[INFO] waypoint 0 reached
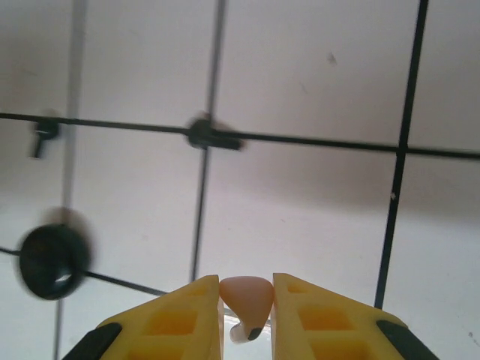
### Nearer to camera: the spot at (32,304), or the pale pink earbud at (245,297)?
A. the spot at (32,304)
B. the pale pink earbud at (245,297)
B

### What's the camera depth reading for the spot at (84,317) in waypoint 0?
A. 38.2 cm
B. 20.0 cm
B

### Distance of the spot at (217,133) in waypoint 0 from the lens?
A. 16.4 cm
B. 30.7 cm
A

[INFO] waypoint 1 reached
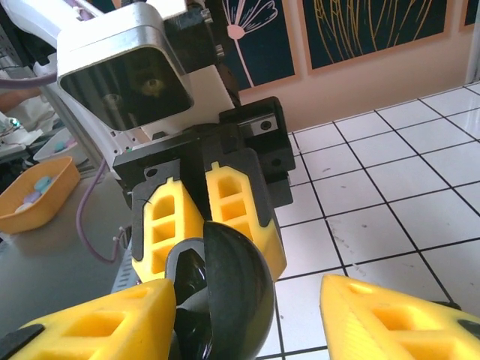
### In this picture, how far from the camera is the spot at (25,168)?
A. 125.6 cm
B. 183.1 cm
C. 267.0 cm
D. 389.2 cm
A

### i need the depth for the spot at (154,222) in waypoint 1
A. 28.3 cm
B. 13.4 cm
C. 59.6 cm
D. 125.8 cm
B

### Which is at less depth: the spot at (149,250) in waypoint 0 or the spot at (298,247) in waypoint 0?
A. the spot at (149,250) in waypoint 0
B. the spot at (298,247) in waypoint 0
B

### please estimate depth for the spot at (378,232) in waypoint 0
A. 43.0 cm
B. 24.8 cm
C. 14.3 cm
C

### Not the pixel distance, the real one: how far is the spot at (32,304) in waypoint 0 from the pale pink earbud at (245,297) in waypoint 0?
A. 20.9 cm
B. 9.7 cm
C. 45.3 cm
A

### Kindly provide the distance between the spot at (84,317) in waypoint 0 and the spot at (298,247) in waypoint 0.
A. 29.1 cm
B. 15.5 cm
B

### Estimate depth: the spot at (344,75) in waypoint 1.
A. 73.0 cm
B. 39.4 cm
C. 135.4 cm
A

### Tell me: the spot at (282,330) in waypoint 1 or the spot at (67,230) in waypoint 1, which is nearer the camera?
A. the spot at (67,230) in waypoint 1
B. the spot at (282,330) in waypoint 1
B

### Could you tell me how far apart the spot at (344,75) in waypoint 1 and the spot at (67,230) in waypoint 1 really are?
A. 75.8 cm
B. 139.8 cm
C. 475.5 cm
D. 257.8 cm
A

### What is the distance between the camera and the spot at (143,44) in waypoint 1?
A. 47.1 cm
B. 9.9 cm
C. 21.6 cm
B

